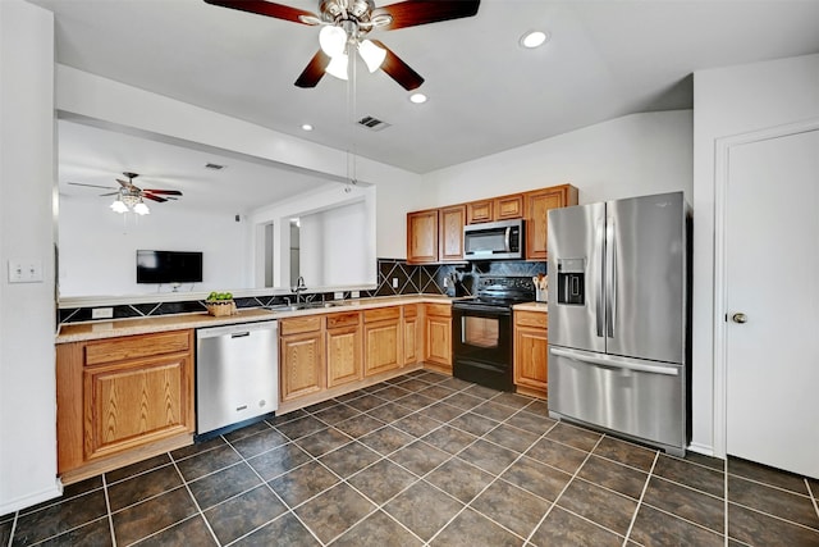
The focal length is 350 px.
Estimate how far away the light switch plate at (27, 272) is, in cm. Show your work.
Endpoints: (7, 271), (42, 271)
Physical span ~ 17.8 cm
Apparent span = 42 - 7 = 35 px
Distance = focal length * physical span / apparent span = 350 * 17.8 / 35 = 178.0 cm
